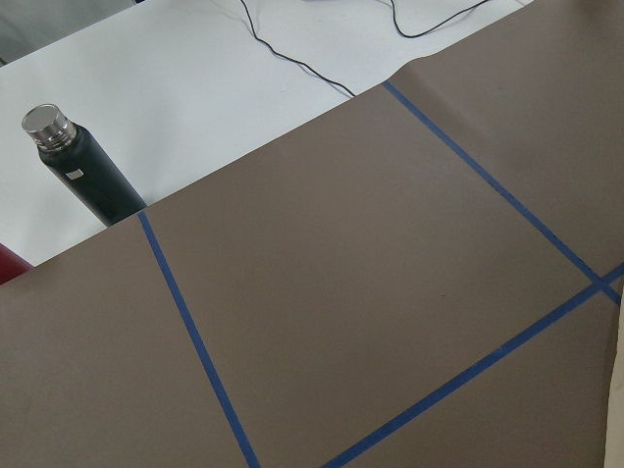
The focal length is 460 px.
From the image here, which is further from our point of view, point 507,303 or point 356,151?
point 356,151

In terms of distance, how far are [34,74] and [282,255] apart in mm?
827

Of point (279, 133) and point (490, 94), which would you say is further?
point (279, 133)

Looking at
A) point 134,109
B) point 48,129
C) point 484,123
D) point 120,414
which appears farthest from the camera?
point 134,109

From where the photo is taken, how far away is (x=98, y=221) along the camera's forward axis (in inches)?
30.56

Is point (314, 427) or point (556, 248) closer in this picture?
point (314, 427)

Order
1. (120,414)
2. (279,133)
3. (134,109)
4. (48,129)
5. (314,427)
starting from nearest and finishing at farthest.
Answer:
(314,427) < (120,414) < (48,129) < (279,133) < (134,109)

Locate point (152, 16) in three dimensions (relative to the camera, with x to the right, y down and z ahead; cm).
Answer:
(-36.8, -50.3, 105.3)

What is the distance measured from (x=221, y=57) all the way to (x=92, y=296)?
0.59 meters

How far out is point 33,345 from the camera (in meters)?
0.54

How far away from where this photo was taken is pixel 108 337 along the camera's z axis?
0.53 meters

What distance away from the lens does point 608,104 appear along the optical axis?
60.6 cm

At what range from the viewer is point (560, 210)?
0.54 meters

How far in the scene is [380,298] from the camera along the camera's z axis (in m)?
0.51

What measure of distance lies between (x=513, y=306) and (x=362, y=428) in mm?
204

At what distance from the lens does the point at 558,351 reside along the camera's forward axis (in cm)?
45.5

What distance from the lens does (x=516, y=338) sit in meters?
0.47

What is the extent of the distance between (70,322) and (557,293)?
1.834ft

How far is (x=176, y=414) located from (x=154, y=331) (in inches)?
3.97

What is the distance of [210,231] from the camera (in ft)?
1.94

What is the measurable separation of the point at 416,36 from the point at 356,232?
52.8 centimetres

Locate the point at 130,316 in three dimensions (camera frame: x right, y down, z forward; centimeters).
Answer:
(-21.5, 9.8, 54.3)

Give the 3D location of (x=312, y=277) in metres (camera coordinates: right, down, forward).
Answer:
(0.001, 0.051, 0.536)
